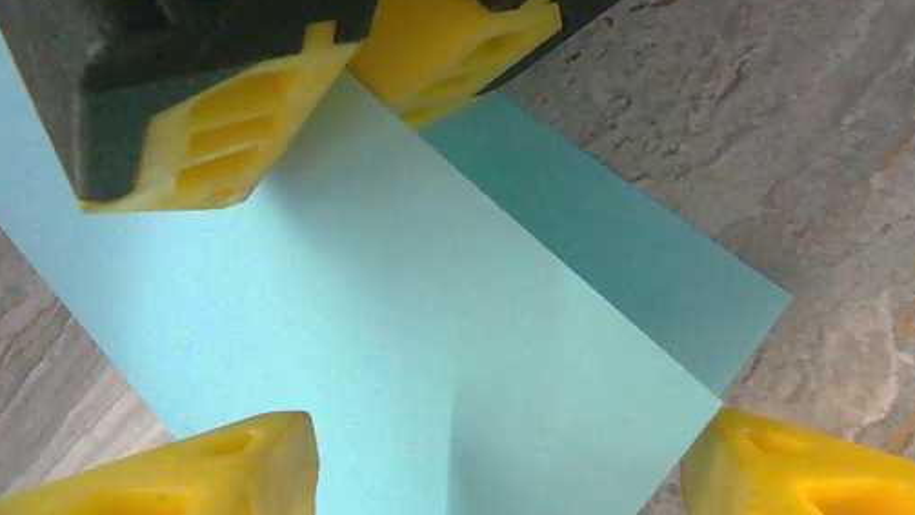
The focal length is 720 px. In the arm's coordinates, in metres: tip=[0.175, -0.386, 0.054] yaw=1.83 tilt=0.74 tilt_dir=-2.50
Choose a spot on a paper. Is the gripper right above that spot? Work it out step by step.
Paper: at (499, 417)
Going straight down, the gripper lands at: (495, 449)
Error right in the picture ≈ 0.001 m
Error up in the picture ≈ 0.005 m
Picture right, in the arm's axes = (cos(yaw), sin(yaw)) = (cos(1.83), sin(1.83)) = (-0.256, 0.967)
Picture up, in the arm's axes = (-sin(yaw), cos(yaw)) = (-0.967, -0.256)
Move = error right × picture right + error up × picture up = 0.001 × (-0.256, 0.967) + 0.005 × (-0.967, -0.256) = (-0.005, 0.000) m
Goal = tip + move = (0.175, -0.386) + (-0.005, 0.000) = (0.170, -0.386) m
Distance to move = √((-0.005)² + 0.000²) = 0.005 m
Lined up (within 0.02 m)? 0.005 < 0.02, so yes
